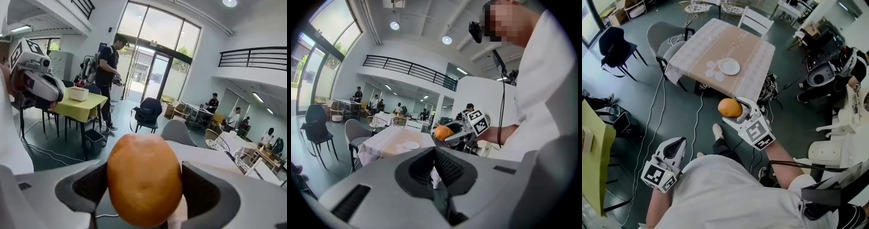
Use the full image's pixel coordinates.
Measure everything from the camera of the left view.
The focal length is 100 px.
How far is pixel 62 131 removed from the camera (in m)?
1.433

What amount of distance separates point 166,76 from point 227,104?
13.022 ft

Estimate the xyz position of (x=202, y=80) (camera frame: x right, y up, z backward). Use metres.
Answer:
(2.707, 1.586, -3.980)

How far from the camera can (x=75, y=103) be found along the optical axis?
918 mm

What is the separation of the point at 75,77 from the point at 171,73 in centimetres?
395.1

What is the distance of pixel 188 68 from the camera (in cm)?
410.8

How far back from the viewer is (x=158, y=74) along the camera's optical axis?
4.118 metres

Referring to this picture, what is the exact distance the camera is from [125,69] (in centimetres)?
391.7

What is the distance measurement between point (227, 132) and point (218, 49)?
4.281 m

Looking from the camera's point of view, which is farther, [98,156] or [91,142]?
[98,156]

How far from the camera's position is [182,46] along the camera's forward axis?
368.7cm

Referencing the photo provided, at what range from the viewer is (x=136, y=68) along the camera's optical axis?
3.967 metres

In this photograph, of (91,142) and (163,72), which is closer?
(91,142)

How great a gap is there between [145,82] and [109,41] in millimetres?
2256

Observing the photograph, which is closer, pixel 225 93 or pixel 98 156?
pixel 98 156

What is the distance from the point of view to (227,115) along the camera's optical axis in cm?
479.6

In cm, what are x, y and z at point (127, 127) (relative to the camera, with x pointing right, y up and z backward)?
(-39.8, -30.4, -232.2)
